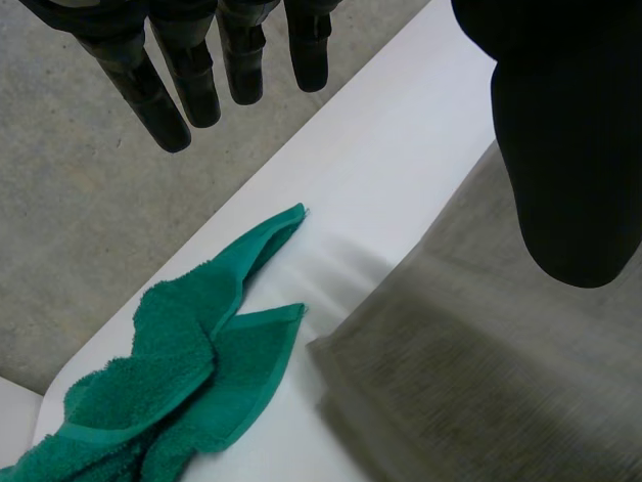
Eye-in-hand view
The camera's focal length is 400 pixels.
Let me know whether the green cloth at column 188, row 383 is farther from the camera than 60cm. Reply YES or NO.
NO

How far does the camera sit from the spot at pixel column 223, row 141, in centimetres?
56.3cm

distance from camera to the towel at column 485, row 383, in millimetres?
184mm

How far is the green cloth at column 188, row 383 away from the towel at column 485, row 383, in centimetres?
18.4cm

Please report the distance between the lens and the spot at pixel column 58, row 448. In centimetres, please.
21.8cm

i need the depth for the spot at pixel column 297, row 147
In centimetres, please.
53.8cm

